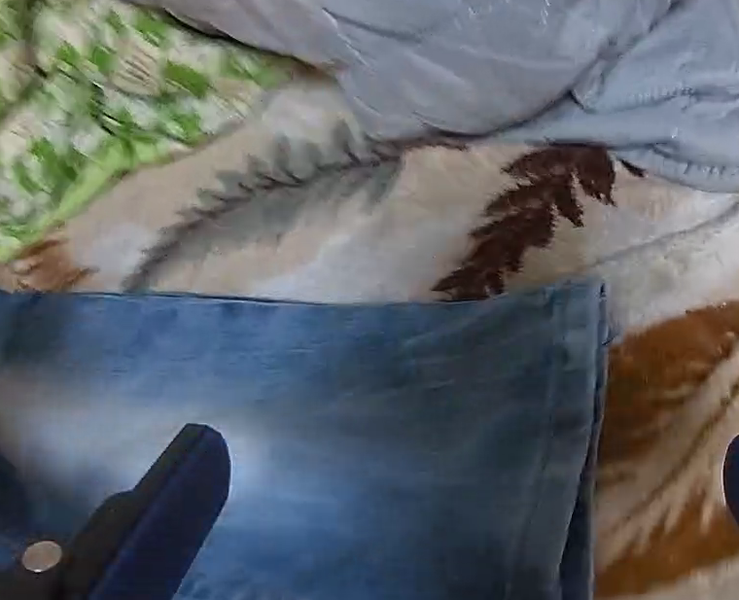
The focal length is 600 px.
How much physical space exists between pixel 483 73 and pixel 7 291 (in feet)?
1.19

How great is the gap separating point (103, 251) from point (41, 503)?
174 millimetres

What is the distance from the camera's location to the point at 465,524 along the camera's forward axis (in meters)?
0.20

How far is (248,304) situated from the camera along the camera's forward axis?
11.51 inches

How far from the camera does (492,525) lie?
19.1 centimetres

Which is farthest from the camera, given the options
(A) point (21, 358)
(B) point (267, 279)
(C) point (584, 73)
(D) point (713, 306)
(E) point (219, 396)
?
(A) point (21, 358)

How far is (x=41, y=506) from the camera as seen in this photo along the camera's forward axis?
0.957 feet

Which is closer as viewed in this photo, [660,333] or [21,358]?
[660,333]

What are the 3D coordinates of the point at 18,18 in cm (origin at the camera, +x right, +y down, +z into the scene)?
(-29.4, -21.2, 38.3)

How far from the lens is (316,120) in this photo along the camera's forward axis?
1.101 feet

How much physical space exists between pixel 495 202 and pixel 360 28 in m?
0.10

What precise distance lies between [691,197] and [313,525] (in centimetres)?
20.5

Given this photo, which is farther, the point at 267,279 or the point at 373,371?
the point at 267,279

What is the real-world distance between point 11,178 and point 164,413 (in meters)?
0.27

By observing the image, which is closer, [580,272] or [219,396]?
[580,272]

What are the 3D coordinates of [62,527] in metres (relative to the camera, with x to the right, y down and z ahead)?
(-0.172, 0.125, 0.281)

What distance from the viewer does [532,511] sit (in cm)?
18.5

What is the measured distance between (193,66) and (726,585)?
394mm

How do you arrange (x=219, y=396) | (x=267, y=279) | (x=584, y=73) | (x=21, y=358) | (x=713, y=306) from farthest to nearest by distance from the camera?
1. (x=21, y=358)
2. (x=267, y=279)
3. (x=219, y=396)
4. (x=584, y=73)
5. (x=713, y=306)

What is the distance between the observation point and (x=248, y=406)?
26.8cm

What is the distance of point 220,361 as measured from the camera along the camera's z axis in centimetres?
28.5

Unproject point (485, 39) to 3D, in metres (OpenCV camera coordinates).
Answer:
(0.043, -0.101, 0.213)

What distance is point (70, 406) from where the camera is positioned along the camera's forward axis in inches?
12.21
